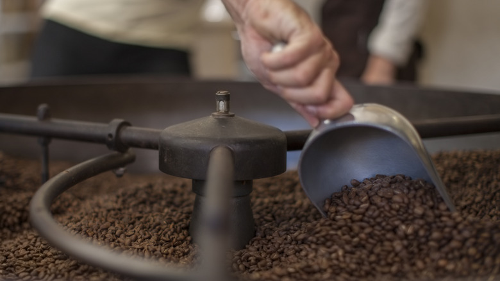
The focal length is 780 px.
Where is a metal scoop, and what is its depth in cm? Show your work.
Pixel: (363, 152)
Opposite edges: (299, 160), (425, 148)
Size in pixels = sqrt((425 - 299)^2 + (160 - 148)^2) = 127 px
Real size ≈ 13.6 cm
Distance from the camera = focal length * real size / size in pixels = 780 * 13.6 / 127 = 83.5 cm
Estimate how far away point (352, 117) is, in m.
0.80
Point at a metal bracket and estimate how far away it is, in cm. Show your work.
Pixel: (115, 134)
Opposite edges: (115, 151), (117, 119)
Size in pixels = sqrt((117 - 115)^2 + (151 - 119)^2) = 32 px
Real size ≈ 3.8 cm
Distance from the camera = focal length * real size / size in pixels = 780 * 3.8 / 32 = 92.6 cm
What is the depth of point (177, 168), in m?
0.81
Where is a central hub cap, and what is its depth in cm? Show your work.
Pixel: (246, 155)
Opposite edges: (202, 118), (254, 233)
Size in pixels = sqrt((254 - 202)^2 + (233 - 118)^2) = 126 px
Real size ≈ 13.1 cm
Distance from the camera = focal length * real size / size in pixels = 780 * 13.1 / 126 = 81.1 cm
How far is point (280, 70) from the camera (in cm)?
79.6
